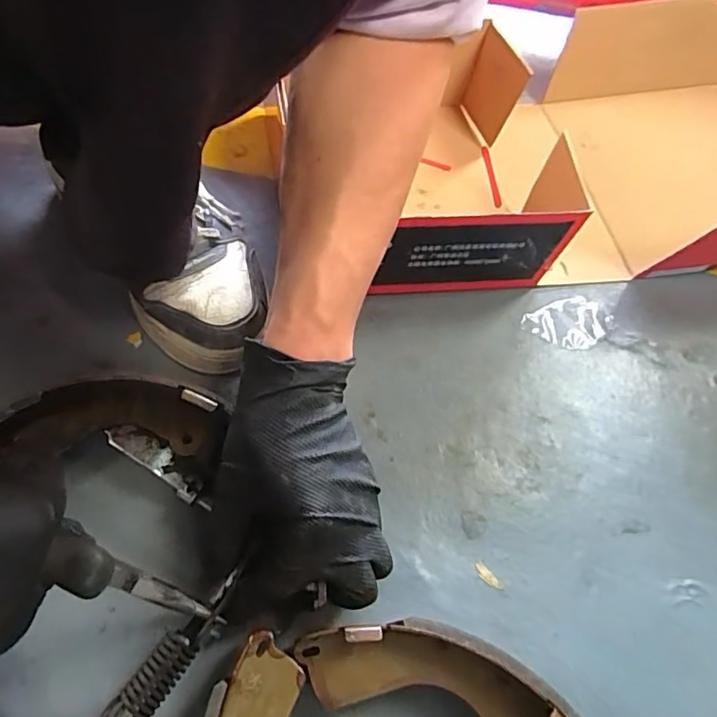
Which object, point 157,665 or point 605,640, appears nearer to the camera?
point 157,665

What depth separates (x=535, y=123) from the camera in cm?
65.1

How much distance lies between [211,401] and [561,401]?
0.28 m

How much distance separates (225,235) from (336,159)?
15.0 cm

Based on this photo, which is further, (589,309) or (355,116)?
(589,309)

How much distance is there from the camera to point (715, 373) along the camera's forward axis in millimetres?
486

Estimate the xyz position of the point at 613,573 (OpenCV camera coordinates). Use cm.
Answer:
(16.9, 14.8, 37.8)

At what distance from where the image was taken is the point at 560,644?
34.6 cm

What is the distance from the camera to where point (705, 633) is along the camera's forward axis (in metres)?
0.37

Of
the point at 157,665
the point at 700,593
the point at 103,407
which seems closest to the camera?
the point at 157,665

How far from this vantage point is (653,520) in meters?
0.41

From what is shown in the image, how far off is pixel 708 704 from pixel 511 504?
0.509 feet

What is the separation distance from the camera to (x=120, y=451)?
336mm

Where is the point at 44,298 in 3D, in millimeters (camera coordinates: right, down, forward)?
(-271, -51, 412)

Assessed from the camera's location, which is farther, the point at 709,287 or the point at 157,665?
the point at 709,287

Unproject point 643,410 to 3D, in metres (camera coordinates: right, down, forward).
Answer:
(0.221, 0.043, 0.453)

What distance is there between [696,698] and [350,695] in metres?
0.22

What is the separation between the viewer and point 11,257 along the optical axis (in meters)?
0.43

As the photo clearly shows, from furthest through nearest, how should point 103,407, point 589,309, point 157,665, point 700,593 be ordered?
point 589,309
point 700,593
point 103,407
point 157,665

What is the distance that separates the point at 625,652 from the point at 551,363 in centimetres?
21.4

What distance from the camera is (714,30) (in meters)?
0.64

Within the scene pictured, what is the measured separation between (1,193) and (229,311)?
0.30 m

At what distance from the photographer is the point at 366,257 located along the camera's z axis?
0.31 metres
